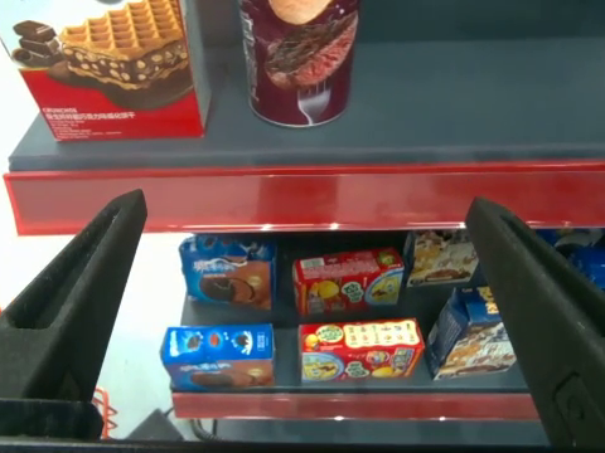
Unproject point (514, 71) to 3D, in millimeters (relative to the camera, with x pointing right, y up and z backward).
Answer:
(148, 109, -301)

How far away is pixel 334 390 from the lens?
1.713 feet

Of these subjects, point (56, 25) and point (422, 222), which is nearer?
point (56, 25)

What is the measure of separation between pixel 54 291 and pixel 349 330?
1.448 ft

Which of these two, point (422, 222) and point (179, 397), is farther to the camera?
point (179, 397)

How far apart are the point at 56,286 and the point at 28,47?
7.10 inches

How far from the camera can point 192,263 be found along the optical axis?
56.8 cm

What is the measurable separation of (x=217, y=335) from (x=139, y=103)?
321mm

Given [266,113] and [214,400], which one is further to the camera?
[214,400]

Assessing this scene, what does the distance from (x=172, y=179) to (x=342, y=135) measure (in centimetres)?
10.4

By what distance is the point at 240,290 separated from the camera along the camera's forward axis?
1.909 feet

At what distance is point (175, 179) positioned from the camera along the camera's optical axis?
23.6 cm

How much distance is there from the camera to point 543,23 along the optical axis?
345 millimetres

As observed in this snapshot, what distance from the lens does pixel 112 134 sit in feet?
0.80

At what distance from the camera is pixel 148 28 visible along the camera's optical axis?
7.92 inches

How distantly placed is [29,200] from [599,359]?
0.27 metres

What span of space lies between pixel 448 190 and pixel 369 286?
1.113ft

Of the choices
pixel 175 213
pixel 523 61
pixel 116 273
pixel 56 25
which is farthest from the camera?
pixel 523 61

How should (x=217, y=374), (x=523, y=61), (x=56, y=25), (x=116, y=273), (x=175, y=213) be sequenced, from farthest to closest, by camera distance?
(x=217, y=374) → (x=523, y=61) → (x=175, y=213) → (x=56, y=25) → (x=116, y=273)

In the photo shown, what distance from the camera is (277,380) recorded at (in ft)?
1.72

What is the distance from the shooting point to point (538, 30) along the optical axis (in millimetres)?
340

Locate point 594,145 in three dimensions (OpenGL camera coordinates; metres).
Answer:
(0.166, 0.046, -0.248)

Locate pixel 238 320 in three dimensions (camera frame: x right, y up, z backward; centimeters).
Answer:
(-9.3, -13.6, -59.1)
